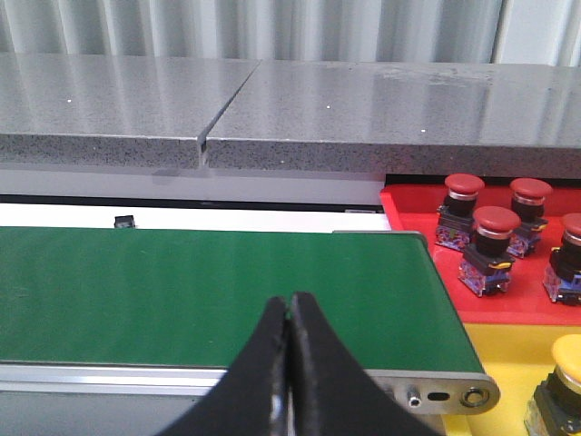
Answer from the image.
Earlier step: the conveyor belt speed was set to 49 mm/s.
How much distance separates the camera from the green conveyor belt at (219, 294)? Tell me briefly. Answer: The camera is 30.3 centimeters from the green conveyor belt at (219, 294).
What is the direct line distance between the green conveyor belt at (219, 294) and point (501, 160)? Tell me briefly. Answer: Roughly 37.2 centimeters in a straight line.
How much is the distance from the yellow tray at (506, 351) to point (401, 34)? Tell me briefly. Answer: Around 88.1 centimeters.
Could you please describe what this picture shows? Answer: A dark gripper points towards a green conveyor belt in a metal frame, with a red tray of dark, red-topped objects and part of a yellow tray on the right, and speckled grey slabs behind.
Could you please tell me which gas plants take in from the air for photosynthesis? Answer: Carbon dioxide
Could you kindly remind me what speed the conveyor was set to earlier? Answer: 49 mm/s
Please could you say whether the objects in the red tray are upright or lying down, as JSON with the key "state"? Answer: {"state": "upright"}
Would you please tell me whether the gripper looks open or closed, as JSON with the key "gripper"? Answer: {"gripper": "closed"}
